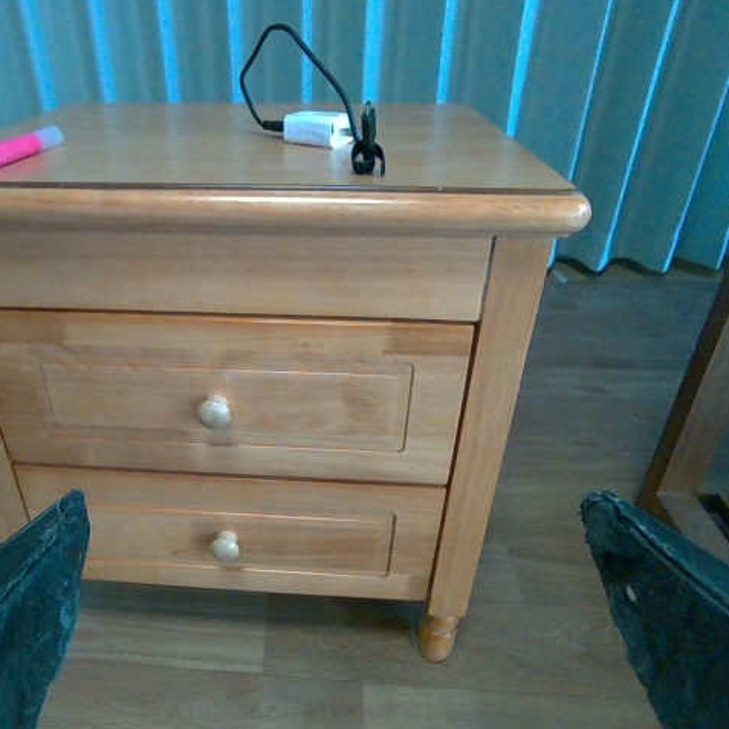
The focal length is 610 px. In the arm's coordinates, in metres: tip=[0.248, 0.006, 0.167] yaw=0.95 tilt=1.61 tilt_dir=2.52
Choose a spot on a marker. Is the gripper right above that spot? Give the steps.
Marker: pixel (5, 153)
Spot straight below the gripper: below the image
Error right in the image: about -0.208 m
Error up in the image: about 0.387 m
Image right, in the arm's axes = (cos(yaw), sin(yaw)) = (cos(0.95), sin(0.95)) = (0.582, 0.813)
Image up, in the arm's axes = (-sin(yaw), cos(yaw)) = (-0.813, 0.582)
Move = error right * image right + error up * image up = -0.208 * (0.582, 0.813) + 0.387 * (-0.813, 0.582) = (-0.436, 0.056) m
Target = tip + move = (0.248, 0.006) + (-0.436, 0.056) = (-0.188, 0.062) m
Length of the move = sqrt((-0.436)^2 + 0.056^2) = 0.440 m
Lined up (within 0.02 m)? 0.440 >= 0.02, so no
